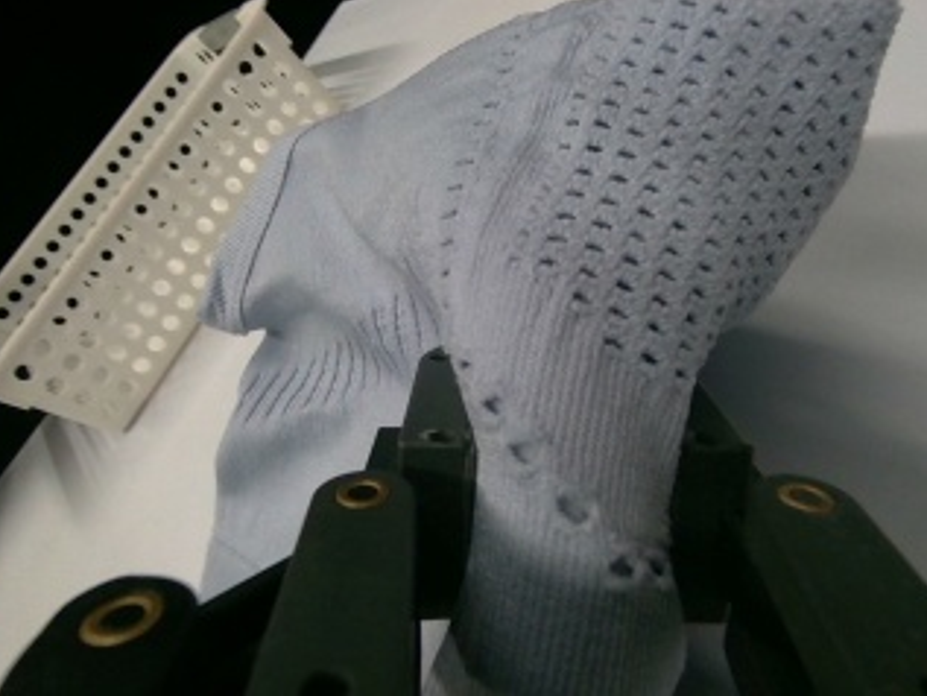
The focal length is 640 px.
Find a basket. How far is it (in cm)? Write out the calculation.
Position in the image: (80, 323)
Opposite edges: (20, 407), (289, 49)
Size in the image = √((289 - 20)² + (407 - 49)²) = 448 px
Real size ≈ 23.9 cm
Distance = focal length · real size / size in the image = 640 · 23.9 / 448 = 34.1 cm
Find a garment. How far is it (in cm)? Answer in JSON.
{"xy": [548, 214], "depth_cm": 7.5}
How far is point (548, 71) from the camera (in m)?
0.080
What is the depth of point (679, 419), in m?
0.075
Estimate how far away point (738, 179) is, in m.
0.074
